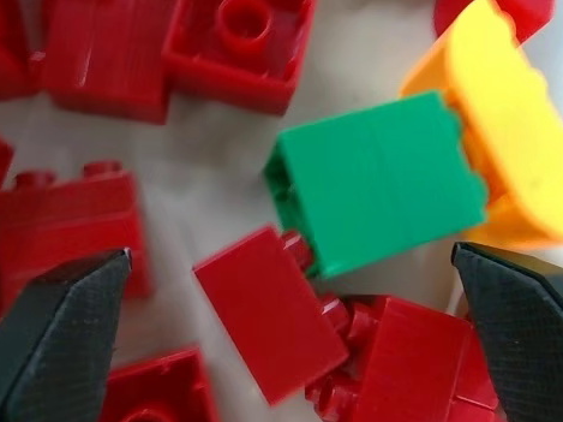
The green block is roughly 0.03 m across.
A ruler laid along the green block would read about 0.04 m.
